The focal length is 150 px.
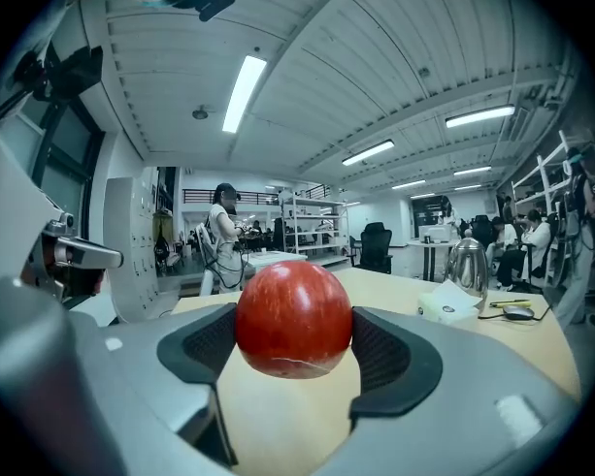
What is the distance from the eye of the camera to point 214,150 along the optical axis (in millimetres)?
2546

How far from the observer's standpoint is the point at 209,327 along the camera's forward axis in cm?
6.2

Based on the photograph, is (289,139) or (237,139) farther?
(289,139)

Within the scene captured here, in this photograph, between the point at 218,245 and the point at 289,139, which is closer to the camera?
the point at 218,245

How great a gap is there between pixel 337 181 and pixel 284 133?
2.78 metres

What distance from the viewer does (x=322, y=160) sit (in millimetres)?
3129

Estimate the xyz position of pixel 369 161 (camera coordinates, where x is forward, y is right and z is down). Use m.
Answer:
(3.456, 1.933, -2.053)

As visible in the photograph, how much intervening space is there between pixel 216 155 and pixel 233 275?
9.411 feet

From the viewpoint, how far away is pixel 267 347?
6.5 centimetres

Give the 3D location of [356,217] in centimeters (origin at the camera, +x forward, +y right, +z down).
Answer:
(548.5, 231.3, -79.3)

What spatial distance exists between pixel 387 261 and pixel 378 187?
3996mm

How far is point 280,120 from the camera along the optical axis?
1.99 m

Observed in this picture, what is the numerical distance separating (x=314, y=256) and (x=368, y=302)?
4007mm

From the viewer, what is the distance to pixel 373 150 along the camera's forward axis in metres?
2.34

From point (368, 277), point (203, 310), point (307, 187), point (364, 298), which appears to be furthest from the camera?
point (307, 187)

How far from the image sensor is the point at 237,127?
1.61m

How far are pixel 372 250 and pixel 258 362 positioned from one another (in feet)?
7.72

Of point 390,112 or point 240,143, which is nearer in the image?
point 390,112

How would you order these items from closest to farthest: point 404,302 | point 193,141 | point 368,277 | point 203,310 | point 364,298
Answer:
point 203,310, point 404,302, point 364,298, point 368,277, point 193,141

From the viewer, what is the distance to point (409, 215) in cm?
494.6

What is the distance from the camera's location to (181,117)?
1447 mm

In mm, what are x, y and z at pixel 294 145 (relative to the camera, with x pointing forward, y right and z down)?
(2763, -56, -1924)

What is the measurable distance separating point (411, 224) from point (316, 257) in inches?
160.06
